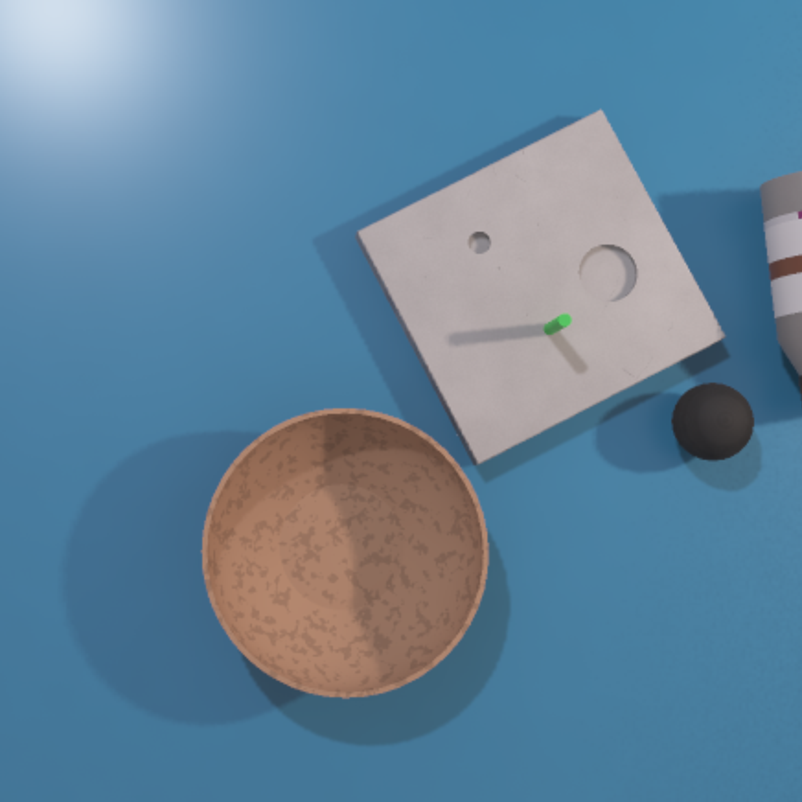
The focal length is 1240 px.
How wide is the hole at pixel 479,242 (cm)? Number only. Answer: 1
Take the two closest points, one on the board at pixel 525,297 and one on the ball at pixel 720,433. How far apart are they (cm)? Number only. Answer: 1
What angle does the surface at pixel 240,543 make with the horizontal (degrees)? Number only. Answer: 42
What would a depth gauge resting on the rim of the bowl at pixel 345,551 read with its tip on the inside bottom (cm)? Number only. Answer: 3
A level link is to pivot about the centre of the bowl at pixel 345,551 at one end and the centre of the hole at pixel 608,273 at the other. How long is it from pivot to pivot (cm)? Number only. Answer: 15
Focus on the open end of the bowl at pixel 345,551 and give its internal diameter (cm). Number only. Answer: 10
